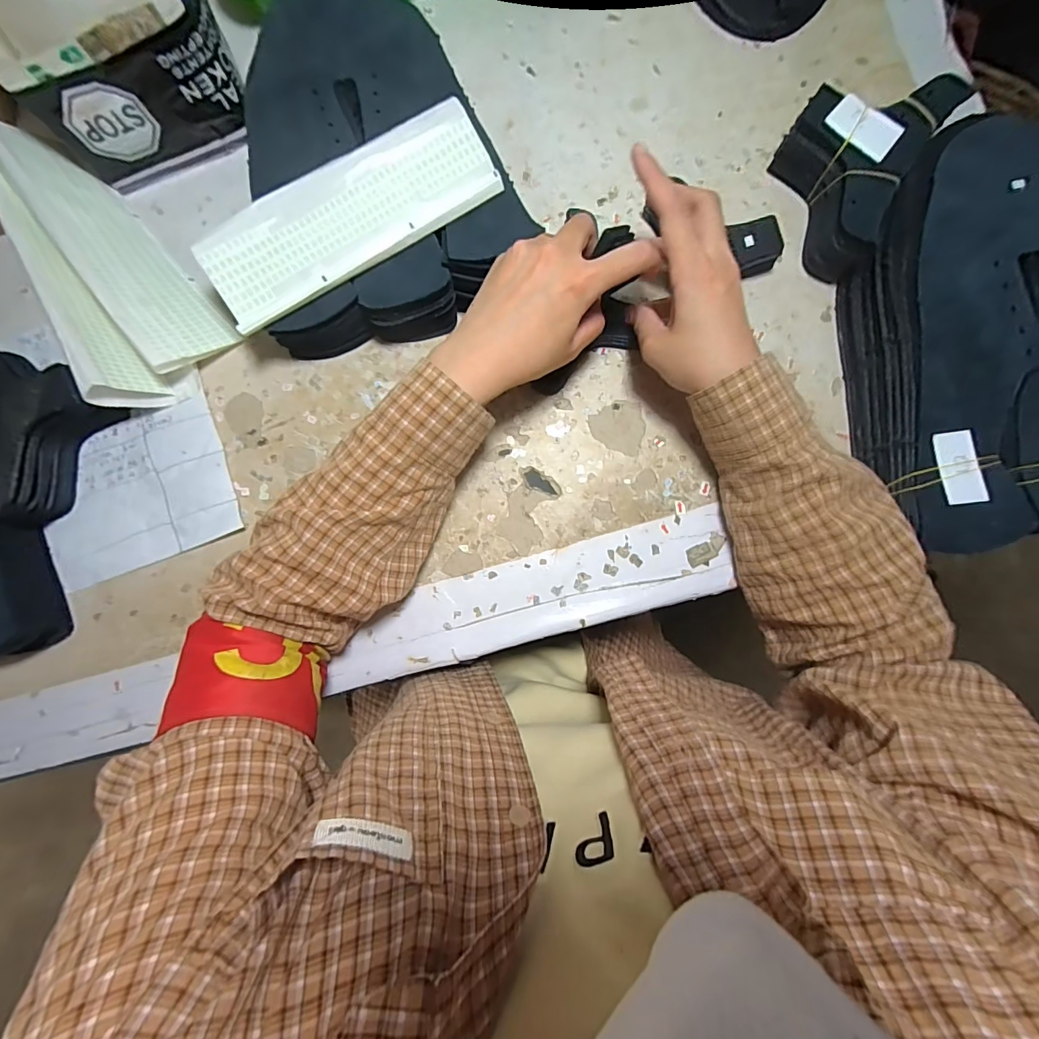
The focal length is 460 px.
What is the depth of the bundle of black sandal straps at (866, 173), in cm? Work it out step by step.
Opposite edges: (949, 73), (818, 281)
Physical size ≈ 18.1 cm
Apparent size = √((949 − 818)² + (281 − 73)²) = 246 px
Distance = focal length × physical size ÷ apparent size = 460 × 18.1 ÷ 246 = 33.8 cm
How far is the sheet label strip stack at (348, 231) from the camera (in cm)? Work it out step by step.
Opposite edges: (214, 290), (481, 140)
Physical size ≈ 20.8 cm
Apparent size = √((481 − 214)² + (290 − 140)²) = 306 px
Distance = focal length × physical size ÷ apparent size = 460 × 20.8 ÷ 306 = 31.3 cm
